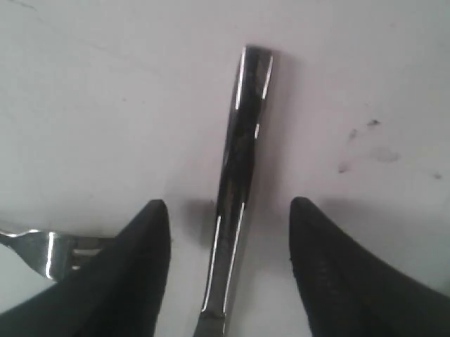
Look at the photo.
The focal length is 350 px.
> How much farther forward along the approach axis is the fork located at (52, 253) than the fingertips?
About 1.6cm, forward only.
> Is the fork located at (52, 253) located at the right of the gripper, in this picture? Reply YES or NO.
NO
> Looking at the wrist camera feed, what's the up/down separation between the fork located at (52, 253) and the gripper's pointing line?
A correction of 1.3cm down.
